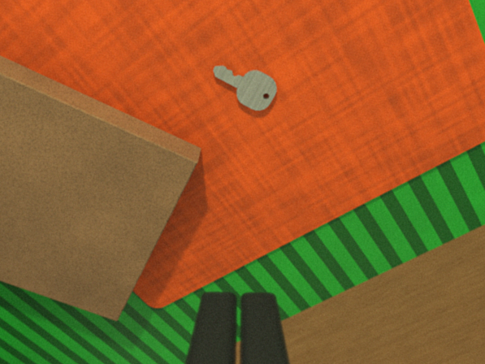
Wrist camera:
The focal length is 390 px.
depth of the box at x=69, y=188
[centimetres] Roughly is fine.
26 centimetres
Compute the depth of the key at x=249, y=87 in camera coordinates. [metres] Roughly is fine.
0.25 metres
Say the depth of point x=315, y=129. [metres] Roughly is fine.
0.27 metres
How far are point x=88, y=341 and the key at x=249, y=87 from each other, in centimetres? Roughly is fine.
29 centimetres
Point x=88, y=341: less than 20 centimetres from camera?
no
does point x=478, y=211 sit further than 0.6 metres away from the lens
no
